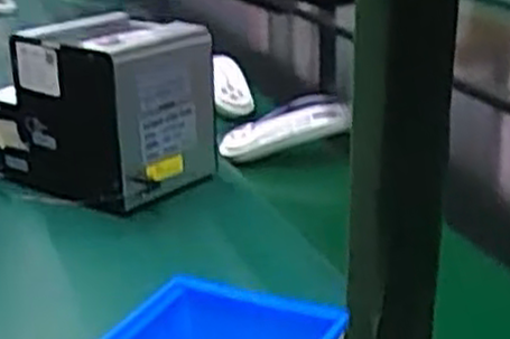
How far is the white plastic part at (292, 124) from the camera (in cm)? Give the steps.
Opposite edges: (218, 147), (350, 107)
True size ≈ 15.2 cm
Size in pixels = √((350 - 218)² + (147 - 107)²) = 138 px
Focal length ≈ 860 px
Distance = focal length · true size / size in pixels = 860 · 15.2 / 138 = 94.7 cm
